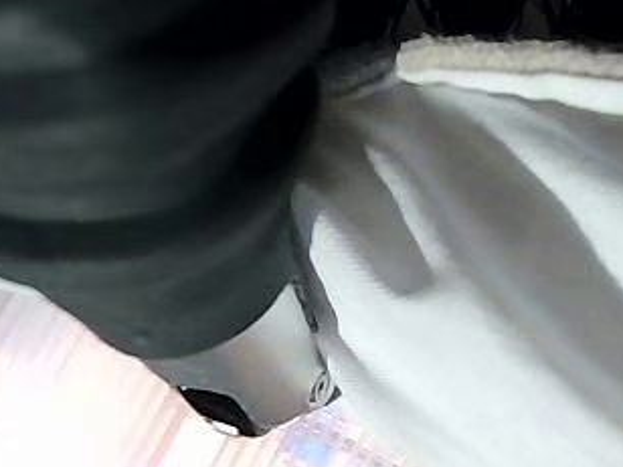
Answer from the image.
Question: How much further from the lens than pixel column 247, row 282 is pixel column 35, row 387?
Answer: about 154.8 centimeters

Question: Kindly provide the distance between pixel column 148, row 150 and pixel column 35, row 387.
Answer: about 174.8 centimeters

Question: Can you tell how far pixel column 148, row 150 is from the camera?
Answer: about 10.8 centimeters

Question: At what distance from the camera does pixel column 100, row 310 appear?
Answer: about 11.8 centimeters

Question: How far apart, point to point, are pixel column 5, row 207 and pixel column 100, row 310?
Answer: about 2.2 centimeters

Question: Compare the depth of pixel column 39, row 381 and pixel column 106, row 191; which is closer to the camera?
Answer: pixel column 106, row 191

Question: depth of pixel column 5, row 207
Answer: about 11.0 centimeters

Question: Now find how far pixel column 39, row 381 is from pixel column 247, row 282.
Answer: about 173.3 centimeters

